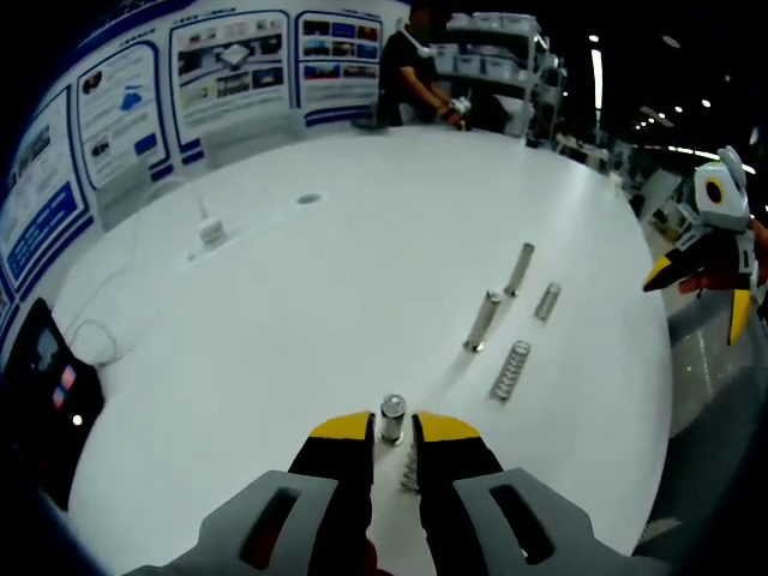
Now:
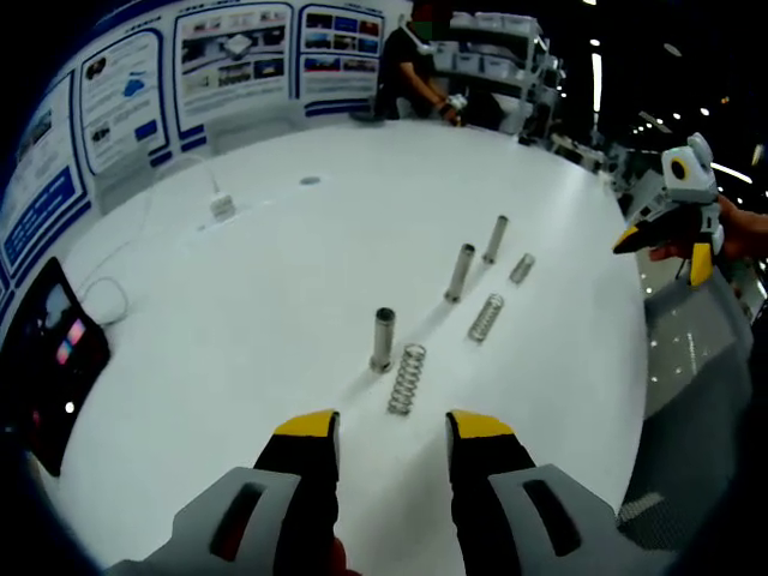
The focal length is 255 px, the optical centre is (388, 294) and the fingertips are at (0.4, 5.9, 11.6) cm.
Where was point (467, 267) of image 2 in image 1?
[492, 315]
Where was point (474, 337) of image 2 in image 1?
[499, 396]
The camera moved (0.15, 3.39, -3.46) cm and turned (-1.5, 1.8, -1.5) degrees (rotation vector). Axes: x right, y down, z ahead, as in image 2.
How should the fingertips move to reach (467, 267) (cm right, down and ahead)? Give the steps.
In image 1: (492, 315)
Lens distortion: small
Without the rotation = (492, 315) rotated by (1.5, -1.8, 1.5) degrees = (482, 311)
Shift in y = 311 − 267 = 44 px
Pixels from centre = 311 − 294 = 17 px
Depth = (focal length × move down − pixels from centre × move ahead) / shift = (255 × 3.39 − 17 × (-3.46)) / 44 = (864.45 − (-58.82)) / 44 = 923.27 / 44 = 21.0 cm
Right of the camera ≈ 6.8 cm
Down from the camera ≈ -2.3 cm
From the fingertips = (right, down, depth) − fingertips = (6.8, -2.3, 21.0) − (0.4, 5.9, 11.6) = (6.4, -8.2, 9.4) cm
Between the fingers? no
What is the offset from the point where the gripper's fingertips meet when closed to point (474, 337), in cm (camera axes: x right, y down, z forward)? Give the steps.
In image 1: (499, 396)
Lens distortion: too large to triangulate
Estimated depth ≈ 20.2 cm
Right of the camera ≈ 7.2 cm
Down from the camera ≈ 3.6 cm
From the fingertips = (right, down, depth) − fingertips = (7.2, 3.6, 20.2) − (0.4, 5.9, 11.6) = (6.8, -2.3, 8.6) cm
Between the fingers? no
